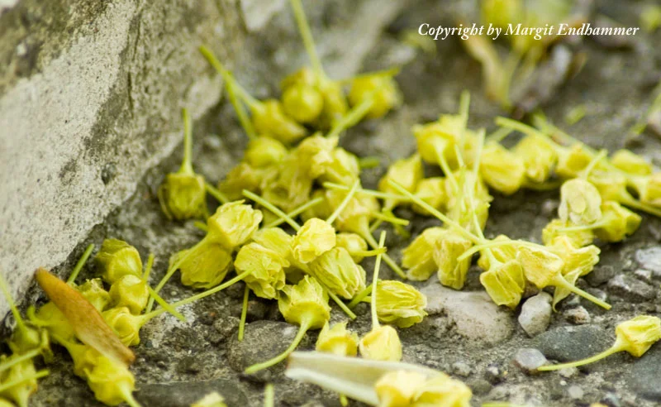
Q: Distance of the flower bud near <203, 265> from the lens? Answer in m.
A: 0.146
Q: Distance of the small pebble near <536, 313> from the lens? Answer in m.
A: 0.142
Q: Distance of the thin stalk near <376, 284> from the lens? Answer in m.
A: 0.140
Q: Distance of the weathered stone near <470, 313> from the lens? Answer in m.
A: 0.144
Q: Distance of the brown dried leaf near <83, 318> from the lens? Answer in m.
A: 0.131
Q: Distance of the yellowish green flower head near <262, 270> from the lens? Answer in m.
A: 0.142
